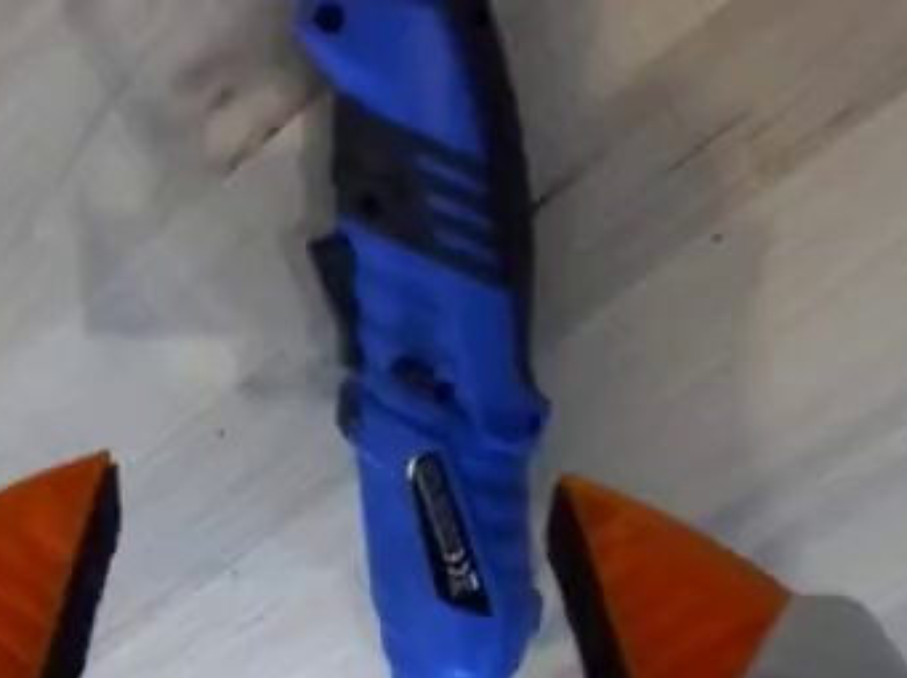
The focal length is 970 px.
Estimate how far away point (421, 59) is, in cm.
21.4
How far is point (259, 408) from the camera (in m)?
0.290
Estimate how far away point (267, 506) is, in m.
0.305
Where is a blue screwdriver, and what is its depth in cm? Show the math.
Pixel: (421, 261)
Opposite edges: (344, 384), (527, 369)
Span in the image = sqrt((527 - 344)^2 + (384 - 369)^2) = 184 px
Actual span ≈ 4.7 cm
Distance from the camera = focal length * actual span / span in the image = 970 * 4.7 / 184 = 24.8 cm
